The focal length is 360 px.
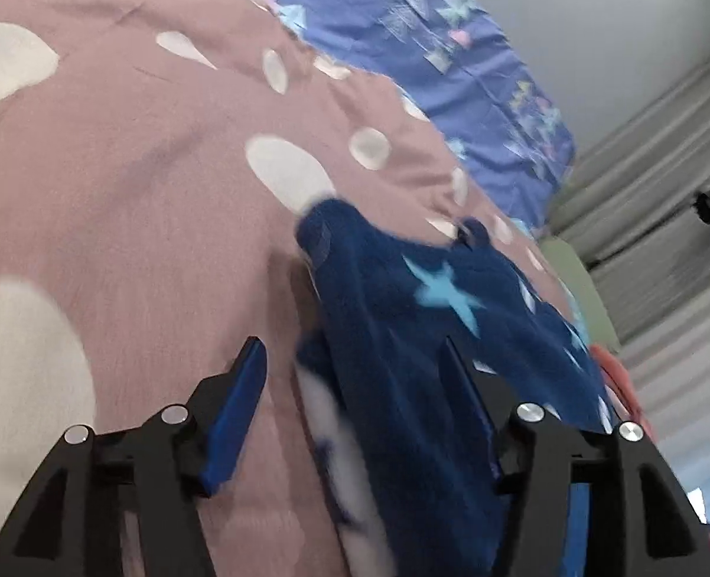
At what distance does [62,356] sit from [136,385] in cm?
2.5

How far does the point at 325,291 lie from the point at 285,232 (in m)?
0.05

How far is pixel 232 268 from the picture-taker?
0.14m

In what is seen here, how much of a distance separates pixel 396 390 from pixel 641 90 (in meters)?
1.94

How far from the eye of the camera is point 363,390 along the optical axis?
12.2 cm

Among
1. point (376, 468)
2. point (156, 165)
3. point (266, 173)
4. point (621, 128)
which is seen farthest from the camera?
point (621, 128)

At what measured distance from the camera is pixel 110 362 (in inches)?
3.51

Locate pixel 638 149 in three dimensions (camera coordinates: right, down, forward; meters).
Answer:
(1.350, -0.615, 1.238)

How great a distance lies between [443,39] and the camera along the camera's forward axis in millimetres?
813

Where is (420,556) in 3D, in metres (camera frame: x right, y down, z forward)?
(0.021, 0.087, 0.093)

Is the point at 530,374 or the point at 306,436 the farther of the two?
the point at 530,374

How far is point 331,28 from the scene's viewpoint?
0.70 m

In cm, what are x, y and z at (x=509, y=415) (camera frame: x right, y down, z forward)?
(3.7, 3.2, 8.0)

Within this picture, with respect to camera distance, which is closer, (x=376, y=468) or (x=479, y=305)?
(x=376, y=468)

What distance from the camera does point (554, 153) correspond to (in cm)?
118.0

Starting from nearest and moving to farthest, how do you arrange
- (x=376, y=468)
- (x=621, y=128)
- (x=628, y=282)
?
(x=376, y=468) < (x=628, y=282) < (x=621, y=128)

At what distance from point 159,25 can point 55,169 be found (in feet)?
0.76

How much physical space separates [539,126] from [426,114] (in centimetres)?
51.5

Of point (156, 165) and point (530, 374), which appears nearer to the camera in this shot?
point (156, 165)

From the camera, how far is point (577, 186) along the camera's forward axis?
1.47 metres

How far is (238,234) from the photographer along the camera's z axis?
0.495 feet

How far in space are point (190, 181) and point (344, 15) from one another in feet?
2.67

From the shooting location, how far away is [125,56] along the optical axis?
0.16 m
